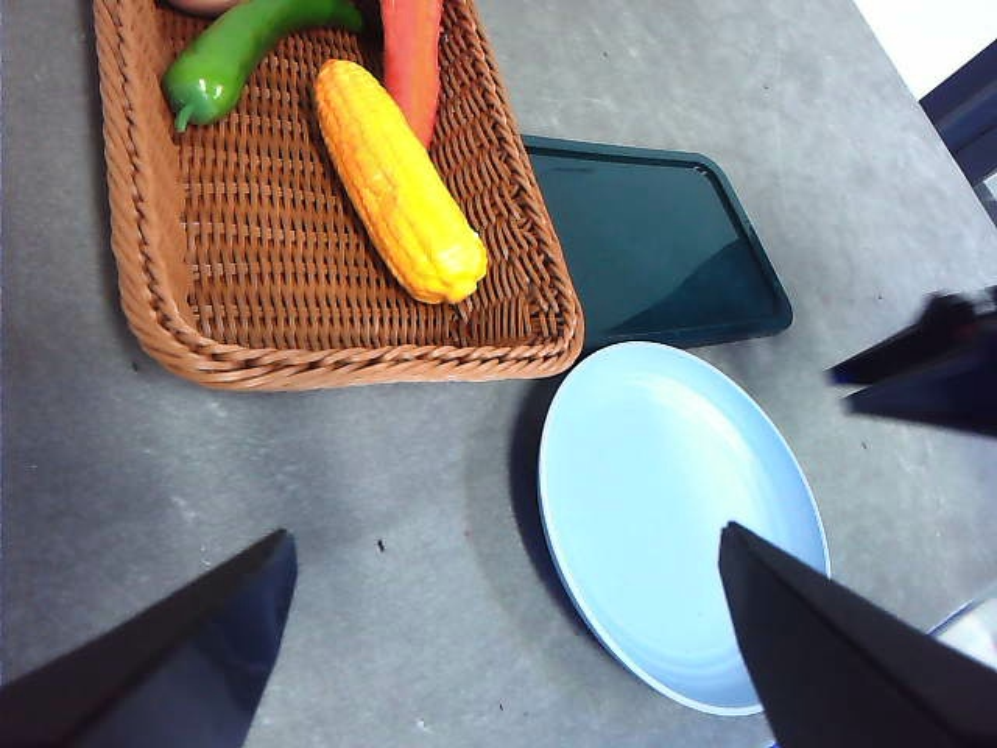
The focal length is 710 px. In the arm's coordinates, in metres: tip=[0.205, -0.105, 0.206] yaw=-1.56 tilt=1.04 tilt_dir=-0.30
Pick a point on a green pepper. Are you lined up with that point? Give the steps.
Green pepper: pixel (234, 55)
Going straight down, the gripper lands at: (276, 718)
Offset right in the image ≈ -0.083 m
Offset up in the image ≈ 0.270 m
Image right, in the arm's axes = (cos(yaw), sin(yaw)) = (cos(-1.56), sin(-1.56)) = (0.011, -1.000)
Image up, in the arm's axes = (-sin(yaw), cos(yaw)) = (1.000, 0.011)
Move = offset right * image right + offset up * image up = -0.083 * (0.011, -1.000) + 0.270 * (1.000, 0.011) = (0.269, 0.086) m
Goal = tip + move = (0.205, -0.105) + (0.269, 0.086) = (0.474, -0.019) m
Distance to move = sqrt(0.269^2 + 0.086^2) = 0.282 m
Lined up (within 0.02 m)? 0.282 >= 0.02, so no
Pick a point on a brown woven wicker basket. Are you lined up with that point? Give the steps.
Brown woven wicker basket: pixel (148, 232)
Going straight down, the gripper lands at: (276, 718)
Offset right in the image ≈ -0.087 m
Offset up in the image ≈ 0.138 m
Image right, in the arm's axes = (cos(yaw), sin(yaw)) = (cos(-1.56), sin(-1.56)) = (0.011, -1.000)
Image up, in the arm's axes = (-sin(yaw), cos(yaw)) = (1.000, 0.011)
Move = offset right * image right + offset up * image up = -0.087 * (0.011, -1.000) + 0.138 * (1.000, 0.011) = (0.137, 0.089) m
Goal = tip + move = (0.205, -0.105) + (0.137, 0.089) = (0.342, -0.016) m
Distance to move = sqrt(0.137^2 + 0.089^2) = 0.163 m
Lined up (within 0.02 m)? 0.163 >= 0.02, so no
